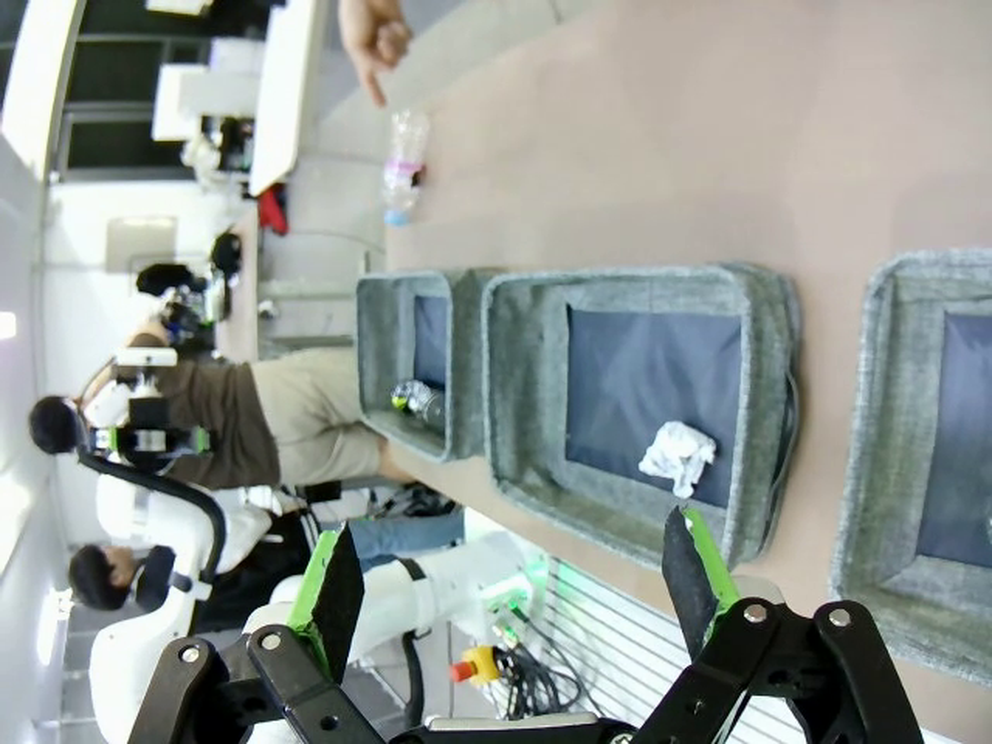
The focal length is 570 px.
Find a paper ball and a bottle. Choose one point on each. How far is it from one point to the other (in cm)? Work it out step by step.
Paper ball: at (678, 453), depth ≈ 43.3 cm
Bottle: at (403, 165), depth ≈ 78.5 cm
Difference in the image plane ≈ 46.6 cm
Depth difference = 78.5 - 43.3 = 35.2 cm
Total distance = √(difference in the image plane² + depth difference²) = √(46.6² + 35.2²) = 58.4 cm
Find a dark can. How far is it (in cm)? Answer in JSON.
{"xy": [416, 400], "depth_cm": 78.2}
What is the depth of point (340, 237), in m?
3.475
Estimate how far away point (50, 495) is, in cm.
416.2
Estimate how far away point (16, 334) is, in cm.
373.5
